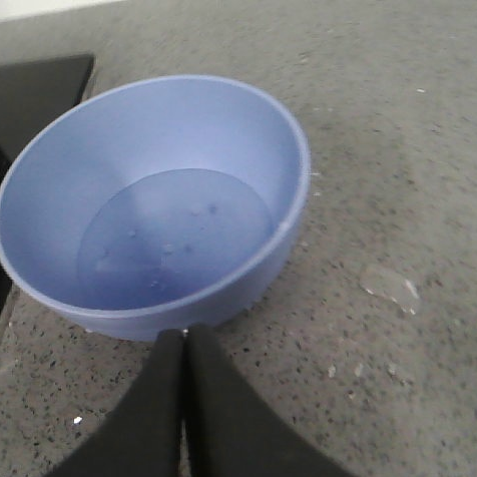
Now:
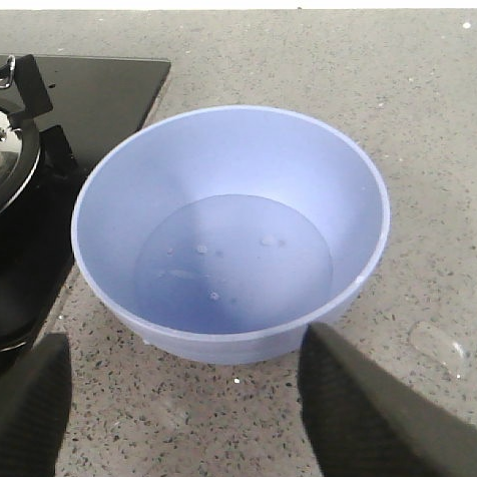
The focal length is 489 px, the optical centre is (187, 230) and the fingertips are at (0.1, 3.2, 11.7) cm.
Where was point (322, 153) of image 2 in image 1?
[240, 112]
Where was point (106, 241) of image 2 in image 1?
[40, 239]
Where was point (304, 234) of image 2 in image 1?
[240, 197]
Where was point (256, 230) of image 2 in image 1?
[193, 202]
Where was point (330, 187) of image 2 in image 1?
[256, 145]
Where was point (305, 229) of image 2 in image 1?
[240, 192]
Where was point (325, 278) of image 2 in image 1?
[266, 236]
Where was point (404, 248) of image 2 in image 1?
[343, 194]
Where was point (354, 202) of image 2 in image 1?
[278, 155]
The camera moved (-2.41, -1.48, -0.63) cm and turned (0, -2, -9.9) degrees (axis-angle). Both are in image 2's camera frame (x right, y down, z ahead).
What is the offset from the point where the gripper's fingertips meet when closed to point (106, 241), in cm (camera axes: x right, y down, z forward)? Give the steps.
Match in image 1: (40, 239)
Lens distortion: small
With the camera's turn undone = (40, 239) rotated by (0, 2, 9.9) degrees = (59, 215)
Disparity in x = 59 - 106 = -47 px
Pixels from centre = 59 - 187 = -128 px
Depth = (focal length · move right - pixels from centre · move ahead) / disparity = (489 · (-2.41) - (-128) · (-0.63)) / (-47) = (-1178.49 - 80.64) / (-47) = -1259.13 / (-47) = 26.8 cm
Right of the camera = (x - centre x) · depth / focal length = (106 - 187) · 26.8 / 489 = -4.4 cm
Down from the camera = (y - centre y) · depth / focal length = (241 - 230) · 26.8 / 489 = 0.6 cm
From the fingertips = (right, down, depth) - fingertips = (-4.4, 0.6, 26.8) - (0.1, 3.2, 11.7) = (-4.5, -2.6, 15.1) cm
Is that point where the fingertips would close? no
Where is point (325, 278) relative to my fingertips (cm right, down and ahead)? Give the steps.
Match in image 1: (266, 236)
Lens distortion: small
With the camera's turn undone = (266, 236) rotated by (0, 2, 9.9) degrees = (281, 251)
Disparity in x = 281 - 325 = -44 px
Pixels from centre = 281 - 187 = 94 px
Depth = (focal length · move right - pixels from centre · move ahead) / disparity = (489 · (-2.41) - 94 · (-0.63)) / (-44) = (-1178.49 - (-59.22)) / (-44) = -1119.27 / (-44) = 25.4 cm
Right of the camera = (x - centre x) · depth / focal length = (325 - 187) · 25.4 / 489 = 7.2 cm
Down from the camera = (y - centre y) · depth / focal length = (278 - 230) · 25.4 / 489 = 2.5 cm
From the fingertips = (right, down, depth) - fingertips = (7.2, 2.5, 25.4) - (0.1, 3.2, 11.7) = (7.1, -0.7, 13.7) cm
Is that point where the fingertips would close? no
